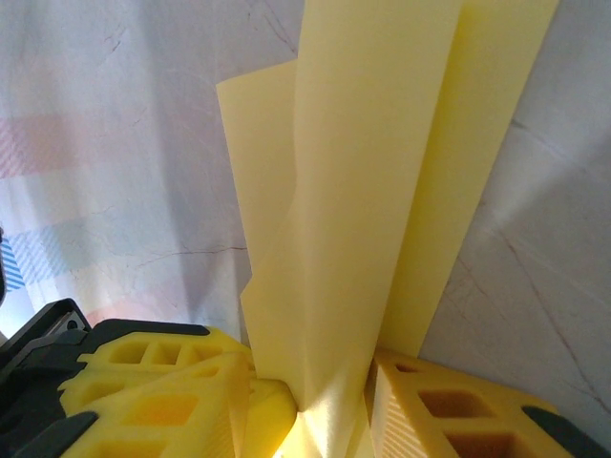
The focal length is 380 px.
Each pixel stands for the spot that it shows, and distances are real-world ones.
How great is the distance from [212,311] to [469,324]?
10.1cm

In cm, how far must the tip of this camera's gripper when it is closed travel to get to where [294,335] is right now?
1.6

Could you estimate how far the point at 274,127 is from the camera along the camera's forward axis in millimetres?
92

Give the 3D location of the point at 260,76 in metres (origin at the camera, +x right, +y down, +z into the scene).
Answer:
(-0.010, -0.037, 0.089)

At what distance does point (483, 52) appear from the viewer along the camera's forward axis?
0.06 metres

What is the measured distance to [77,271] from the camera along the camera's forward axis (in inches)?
11.24

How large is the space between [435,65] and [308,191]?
0.04 m

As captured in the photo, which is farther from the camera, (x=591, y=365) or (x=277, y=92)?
(x=277, y=92)

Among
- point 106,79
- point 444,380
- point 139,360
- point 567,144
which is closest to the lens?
point 567,144

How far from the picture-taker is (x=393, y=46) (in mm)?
63

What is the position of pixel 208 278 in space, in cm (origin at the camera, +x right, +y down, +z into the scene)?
(-3.5, 1.8, 14.0)

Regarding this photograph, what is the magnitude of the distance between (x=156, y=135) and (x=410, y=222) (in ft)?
0.33

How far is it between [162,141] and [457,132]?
10.5 cm

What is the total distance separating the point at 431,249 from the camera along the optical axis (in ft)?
0.24

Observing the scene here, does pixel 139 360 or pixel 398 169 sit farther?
pixel 139 360

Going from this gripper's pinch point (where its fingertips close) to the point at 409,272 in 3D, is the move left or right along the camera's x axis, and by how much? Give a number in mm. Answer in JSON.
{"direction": "right", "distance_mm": 21}

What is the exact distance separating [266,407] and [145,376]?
0.04m

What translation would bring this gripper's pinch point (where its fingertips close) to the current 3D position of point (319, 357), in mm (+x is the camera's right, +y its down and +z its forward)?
(3, -3, 3)

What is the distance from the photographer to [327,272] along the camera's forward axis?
86 millimetres

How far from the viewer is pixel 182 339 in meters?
0.13

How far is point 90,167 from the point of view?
0.20 metres

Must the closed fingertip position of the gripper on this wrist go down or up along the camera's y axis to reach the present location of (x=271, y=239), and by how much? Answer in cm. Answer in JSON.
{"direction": "up", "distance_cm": 3.3}

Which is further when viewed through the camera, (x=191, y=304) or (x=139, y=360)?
(x=191, y=304)

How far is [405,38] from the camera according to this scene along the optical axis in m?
0.06

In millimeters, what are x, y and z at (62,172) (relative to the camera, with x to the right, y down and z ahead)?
(-151, -37, 234)

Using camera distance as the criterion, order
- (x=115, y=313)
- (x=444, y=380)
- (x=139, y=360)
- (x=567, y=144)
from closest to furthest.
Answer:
(x=567, y=144) → (x=444, y=380) → (x=139, y=360) → (x=115, y=313)
